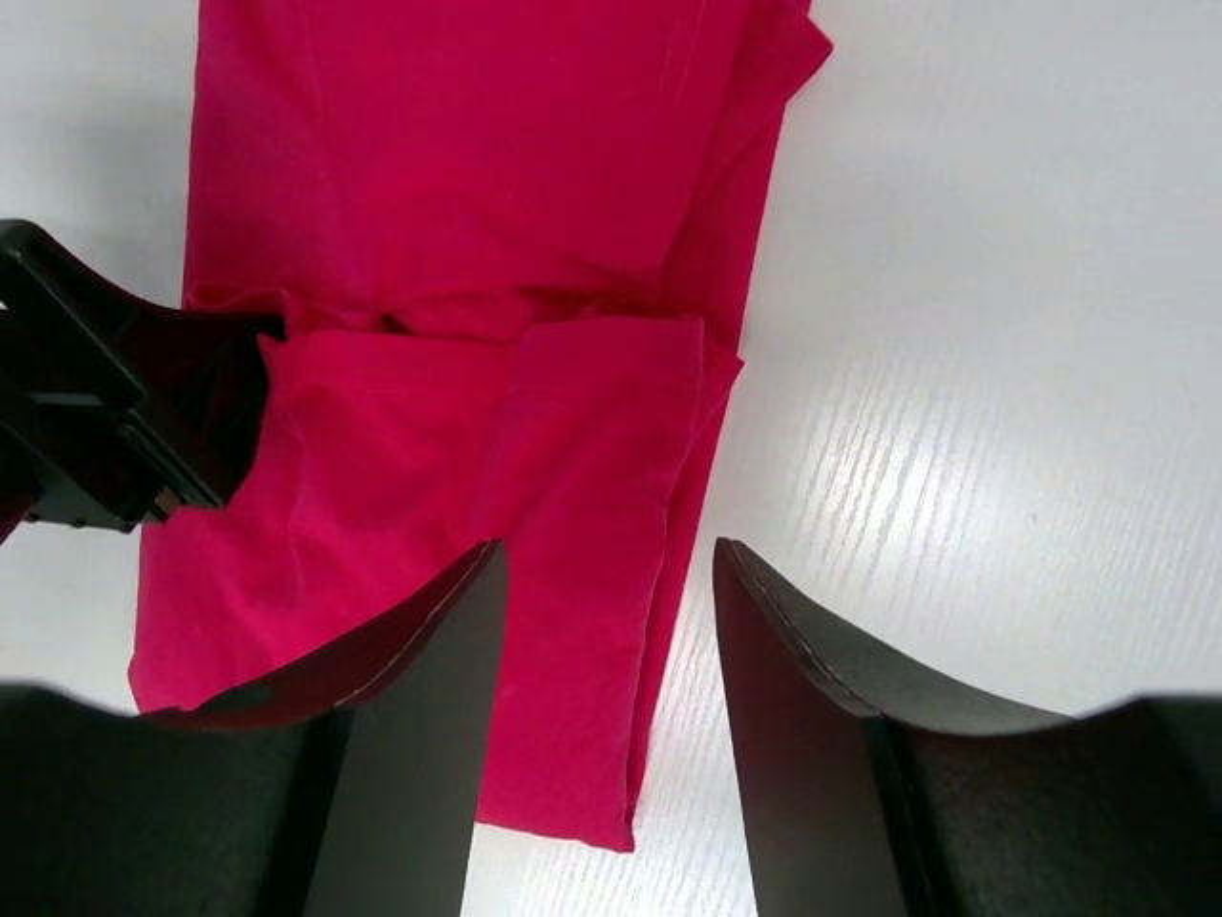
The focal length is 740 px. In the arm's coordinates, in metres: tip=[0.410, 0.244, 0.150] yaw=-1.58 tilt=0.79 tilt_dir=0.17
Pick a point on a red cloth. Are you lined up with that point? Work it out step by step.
Red cloth: at (493, 205)
Spot straight below the gripper: (671, 474)
Gap right in the picture ≈ -0.070 m
Gap up in the picture ≈ 0.100 m
Picture right, in the arm's axes = (cos(yaw), sin(yaw)) = (cos(-1.58), sin(-1.58)) = (-0.009, -1.000)
Picture up, in the arm's axes = (-sin(yaw), cos(yaw)) = (1.000, -0.009)
Move = gap right × picture right + gap up × picture up = -0.070 × (-0.009, -1.000) + 0.100 × (1.000, -0.009) = (0.101, 0.069) m
Goal = tip + move = (0.410, 0.244) + (0.101, 0.069) = (0.511, 0.313) m
Distance to move = √(0.101² + 0.069²) = 0.122 m
Lined up (within 0.02 m)? 0.122 ≥ 0.02, so no
